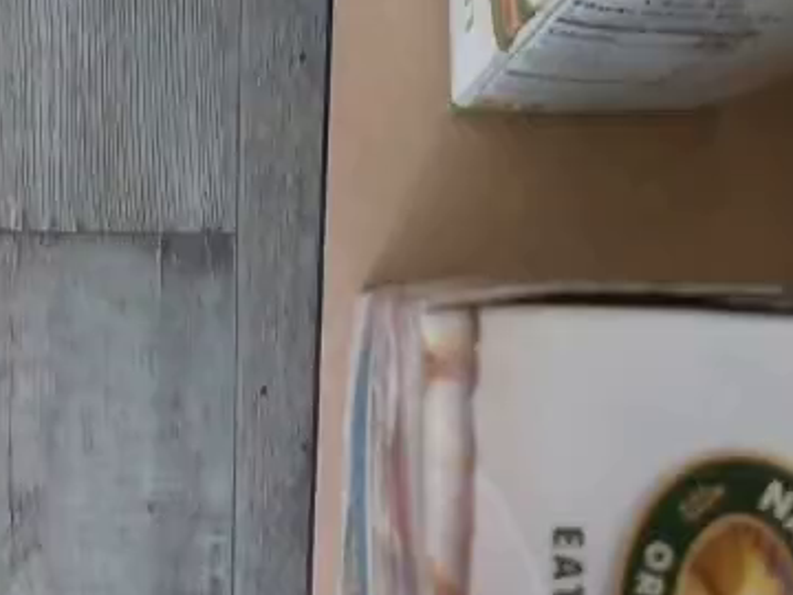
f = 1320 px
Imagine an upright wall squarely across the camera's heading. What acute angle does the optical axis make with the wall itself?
2°
